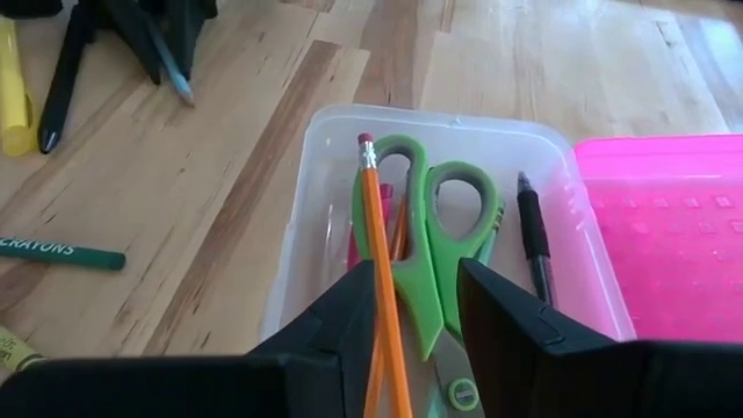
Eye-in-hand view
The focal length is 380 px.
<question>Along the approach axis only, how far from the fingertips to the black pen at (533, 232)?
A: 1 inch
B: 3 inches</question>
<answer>B</answer>
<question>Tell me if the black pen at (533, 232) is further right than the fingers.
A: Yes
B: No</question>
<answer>A</answer>
